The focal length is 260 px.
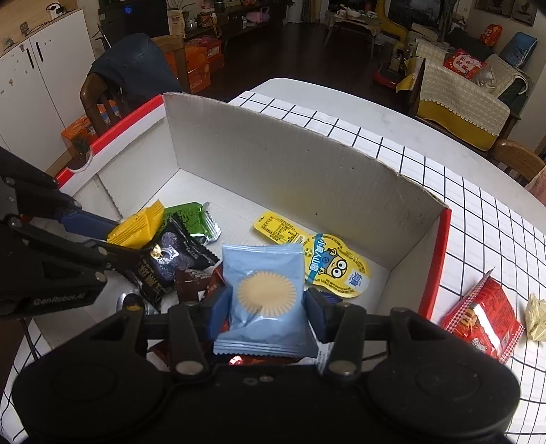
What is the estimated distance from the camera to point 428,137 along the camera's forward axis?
0.390m

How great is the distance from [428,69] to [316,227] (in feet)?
5.648

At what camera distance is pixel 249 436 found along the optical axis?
1.42 inches

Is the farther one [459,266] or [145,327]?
[459,266]

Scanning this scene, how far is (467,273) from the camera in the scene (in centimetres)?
24.4

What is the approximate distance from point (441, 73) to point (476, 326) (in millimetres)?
1738

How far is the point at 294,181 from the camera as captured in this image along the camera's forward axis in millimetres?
230

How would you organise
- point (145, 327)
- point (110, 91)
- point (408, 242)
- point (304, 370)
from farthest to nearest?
point (110, 91), point (408, 242), point (145, 327), point (304, 370)

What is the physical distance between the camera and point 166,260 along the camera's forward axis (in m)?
0.194

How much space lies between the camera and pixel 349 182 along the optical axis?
19.8 cm

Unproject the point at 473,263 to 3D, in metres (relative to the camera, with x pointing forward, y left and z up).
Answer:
(0.251, -0.252, -0.048)

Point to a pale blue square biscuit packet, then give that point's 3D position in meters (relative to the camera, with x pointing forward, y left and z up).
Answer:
[264, 299], at (0.137, 0.005, -0.042)

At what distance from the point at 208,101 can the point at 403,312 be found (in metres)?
0.220

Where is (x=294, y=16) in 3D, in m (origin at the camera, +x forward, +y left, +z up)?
(3.278, -0.371, 3.385)

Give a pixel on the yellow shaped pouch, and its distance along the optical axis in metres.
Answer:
(321, 260), 0.233 metres

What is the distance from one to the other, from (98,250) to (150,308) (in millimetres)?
94

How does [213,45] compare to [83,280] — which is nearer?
[83,280]

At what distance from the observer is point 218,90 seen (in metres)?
1.797

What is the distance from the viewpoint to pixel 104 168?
198 millimetres
